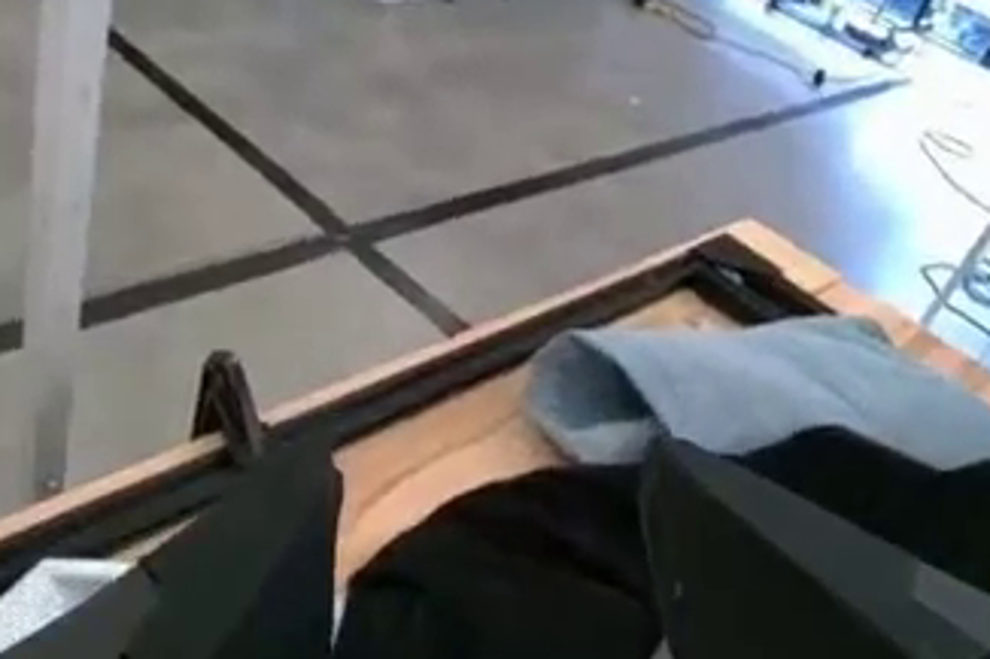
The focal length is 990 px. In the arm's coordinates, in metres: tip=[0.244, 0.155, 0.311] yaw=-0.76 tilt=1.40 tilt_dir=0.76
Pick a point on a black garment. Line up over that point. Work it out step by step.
Black garment: pixel (502, 621)
Spot straight below the gripper: below the picture
Error right in the picture: about 0.108 m
Error up in the picture: about 0.255 m
Picture right, in the arm's axes = (cos(yaw), sin(yaw)) = (cos(-0.76), sin(-0.76)) = (0.725, -0.689)
Picture up, in the arm's axes = (-sin(yaw), cos(yaw)) = (0.689, 0.725)
Move = error right * picture right + error up * picture up = 0.108 * (0.725, -0.689) + 0.255 * (0.689, 0.725) = (0.254, 0.110) m
Target = tip + move = (0.244, 0.155) + (0.254, 0.110) = (0.498, 0.265) m
Length of the move = sqrt(0.254^2 + 0.110^2) = 0.277 m
Lined up to begin with (within 0.02 m)? 0.277 >= 0.02, so no
